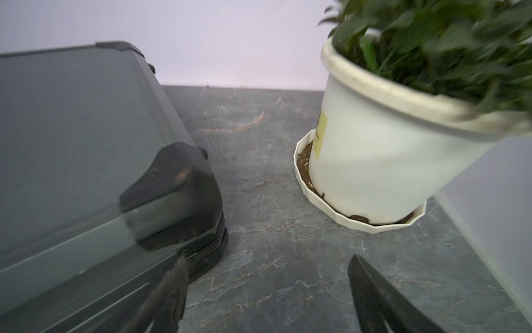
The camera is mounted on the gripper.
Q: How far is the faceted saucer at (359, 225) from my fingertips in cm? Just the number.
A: 13.6
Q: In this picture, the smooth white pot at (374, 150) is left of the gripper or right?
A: right
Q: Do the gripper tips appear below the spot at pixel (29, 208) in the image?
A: yes
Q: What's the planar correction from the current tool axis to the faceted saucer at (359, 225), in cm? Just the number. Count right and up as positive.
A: [9.4, -5.2]
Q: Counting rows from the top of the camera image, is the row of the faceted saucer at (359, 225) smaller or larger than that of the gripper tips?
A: smaller
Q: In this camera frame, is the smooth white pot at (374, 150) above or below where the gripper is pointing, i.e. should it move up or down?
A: up
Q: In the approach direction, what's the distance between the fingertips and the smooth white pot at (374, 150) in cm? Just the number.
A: 7.4
